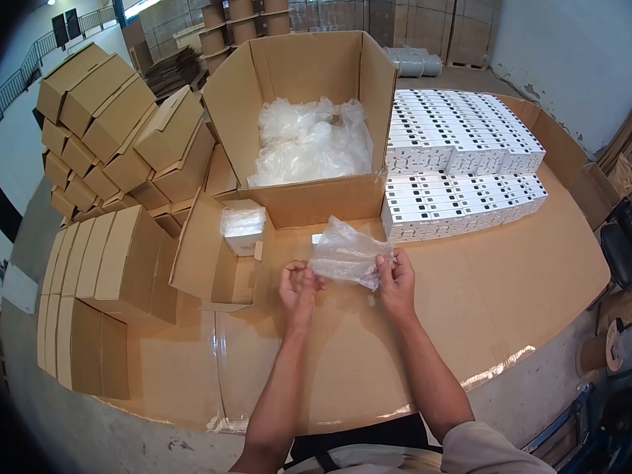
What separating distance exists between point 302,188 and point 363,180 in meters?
0.123

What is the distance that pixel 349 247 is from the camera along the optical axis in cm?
41.1

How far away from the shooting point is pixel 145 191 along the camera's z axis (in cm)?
50.5

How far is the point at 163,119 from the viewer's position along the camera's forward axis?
0.390 metres

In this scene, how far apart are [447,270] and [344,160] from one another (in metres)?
0.355

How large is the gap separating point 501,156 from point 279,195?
571mm

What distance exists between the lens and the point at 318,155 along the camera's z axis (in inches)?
21.49

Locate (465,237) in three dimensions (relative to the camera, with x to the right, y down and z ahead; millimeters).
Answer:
(374, 7, 529)

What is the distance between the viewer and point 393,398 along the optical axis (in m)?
0.374

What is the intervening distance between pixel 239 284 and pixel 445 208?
485 millimetres

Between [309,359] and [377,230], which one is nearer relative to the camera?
[309,359]

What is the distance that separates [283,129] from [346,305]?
435 millimetres

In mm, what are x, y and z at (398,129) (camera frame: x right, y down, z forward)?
(187, -246, 495)

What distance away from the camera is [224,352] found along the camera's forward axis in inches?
17.47

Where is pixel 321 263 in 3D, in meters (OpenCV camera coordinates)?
(0.009, 0.046, 0.415)

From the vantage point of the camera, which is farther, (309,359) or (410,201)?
(410,201)

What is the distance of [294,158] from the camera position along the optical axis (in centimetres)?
57.0

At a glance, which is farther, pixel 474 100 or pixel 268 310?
pixel 474 100

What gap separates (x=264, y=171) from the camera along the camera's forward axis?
0.552m

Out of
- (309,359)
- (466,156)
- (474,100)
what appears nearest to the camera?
(309,359)

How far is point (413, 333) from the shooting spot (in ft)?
1.205

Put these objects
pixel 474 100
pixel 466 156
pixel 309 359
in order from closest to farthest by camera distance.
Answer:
1. pixel 309 359
2. pixel 466 156
3. pixel 474 100

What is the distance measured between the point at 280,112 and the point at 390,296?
46.8 cm
